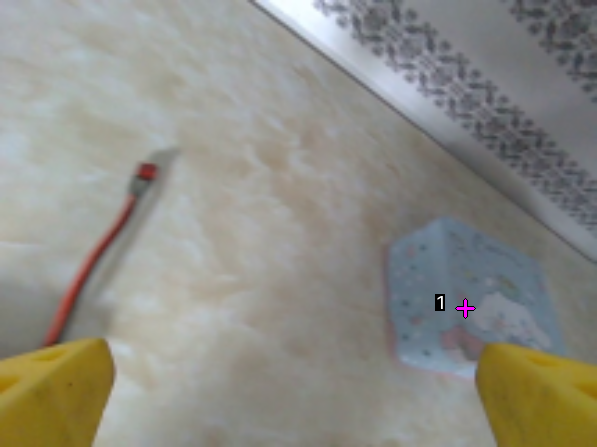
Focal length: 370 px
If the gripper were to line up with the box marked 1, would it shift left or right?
Looks like right.
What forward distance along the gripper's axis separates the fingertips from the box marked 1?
The box marked 1: 6.7 inches.
